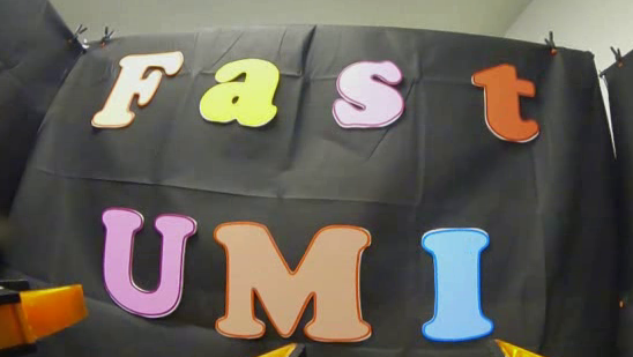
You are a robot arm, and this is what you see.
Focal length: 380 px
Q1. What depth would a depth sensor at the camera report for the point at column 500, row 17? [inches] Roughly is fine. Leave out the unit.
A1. 88

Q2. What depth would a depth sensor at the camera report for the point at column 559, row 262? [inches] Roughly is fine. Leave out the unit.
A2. 29

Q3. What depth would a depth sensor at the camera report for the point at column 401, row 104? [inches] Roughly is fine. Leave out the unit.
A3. 38

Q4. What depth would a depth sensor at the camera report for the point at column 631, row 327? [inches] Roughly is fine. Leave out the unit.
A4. 26

